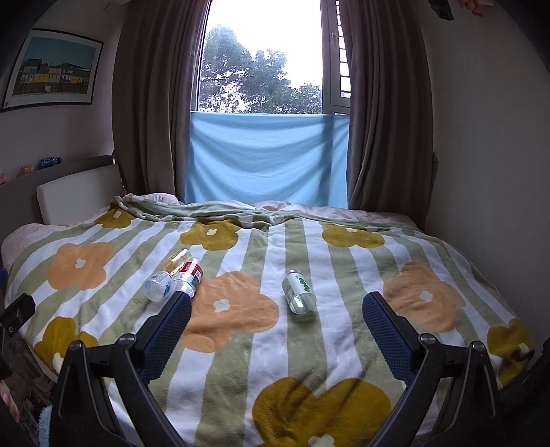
Can you estimate how far the red-labelled bottle at <187, 277> is from the pale bottle at <158, 285>? Roughly is fine. Around 8 cm.
Say the depth of the green-labelled bottle at <297, 291>. Roughly is fine. Around 44 cm.
What's the depth to point <331, 156>? Roughly is fine. Around 130 cm.
Give me the depth of the pale bottle at <158, 285>. Roughly is fine. Around 44 cm.
The yellowish bottle at <178, 259> is less than 80 cm from camera, true? Yes or no? Yes.
